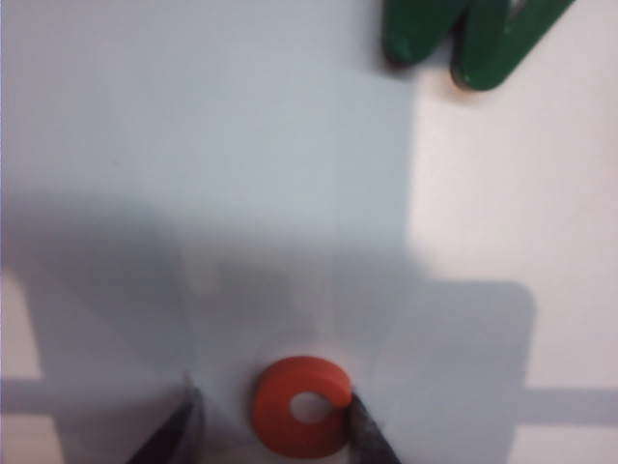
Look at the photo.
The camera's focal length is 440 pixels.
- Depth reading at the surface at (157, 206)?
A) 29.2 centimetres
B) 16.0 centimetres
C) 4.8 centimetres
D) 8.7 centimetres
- D
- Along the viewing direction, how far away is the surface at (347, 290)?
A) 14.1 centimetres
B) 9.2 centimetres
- B
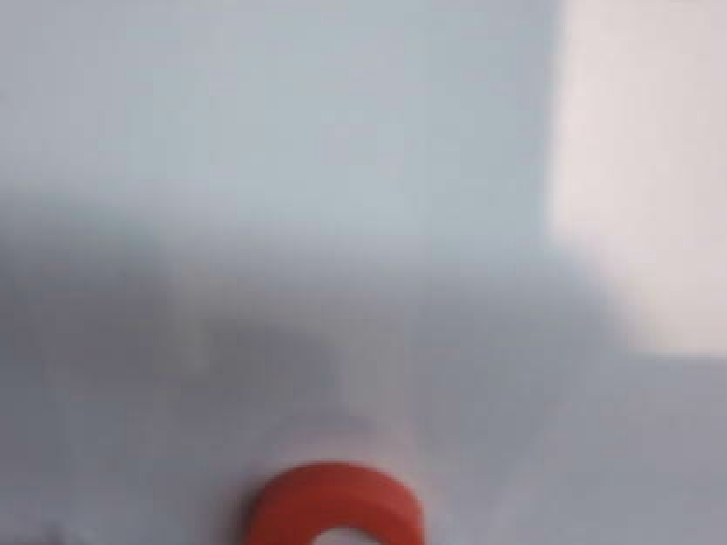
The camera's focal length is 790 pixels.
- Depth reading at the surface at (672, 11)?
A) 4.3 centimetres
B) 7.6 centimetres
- B
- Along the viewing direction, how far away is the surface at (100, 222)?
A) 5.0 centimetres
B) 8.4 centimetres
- B
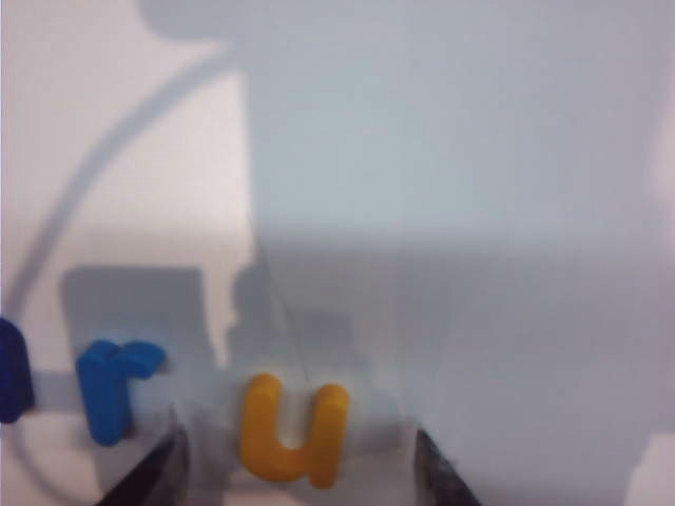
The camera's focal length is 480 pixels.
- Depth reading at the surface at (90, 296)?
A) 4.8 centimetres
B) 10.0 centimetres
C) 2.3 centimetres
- B
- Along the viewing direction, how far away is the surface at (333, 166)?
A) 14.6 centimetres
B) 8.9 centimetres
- B
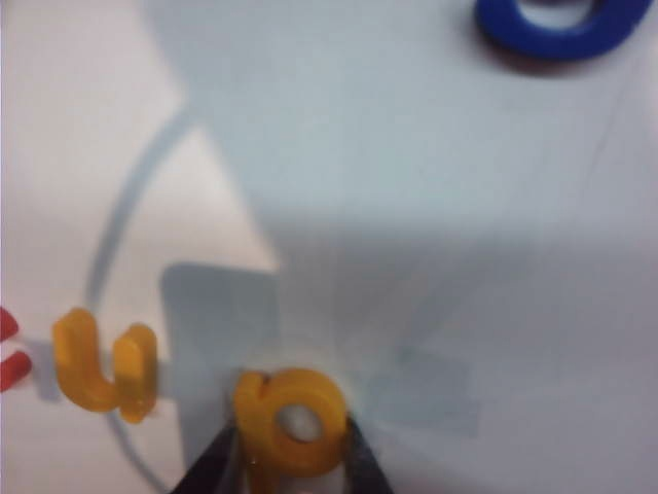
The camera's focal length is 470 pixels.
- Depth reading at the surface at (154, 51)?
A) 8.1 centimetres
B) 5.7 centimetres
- A
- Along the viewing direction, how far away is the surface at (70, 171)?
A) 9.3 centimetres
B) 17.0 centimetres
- A
